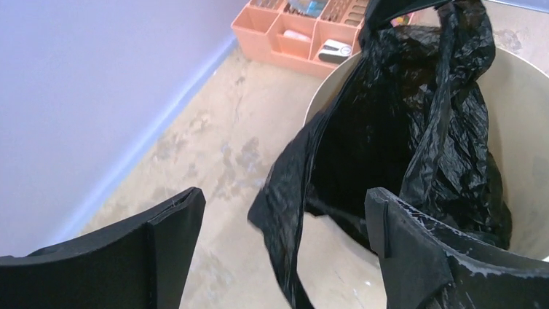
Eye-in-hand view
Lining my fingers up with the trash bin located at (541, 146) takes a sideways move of 23 centimeters right.
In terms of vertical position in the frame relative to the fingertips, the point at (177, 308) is further down.
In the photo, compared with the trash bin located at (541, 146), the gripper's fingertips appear lower.
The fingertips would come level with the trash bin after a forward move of 12 centimeters.
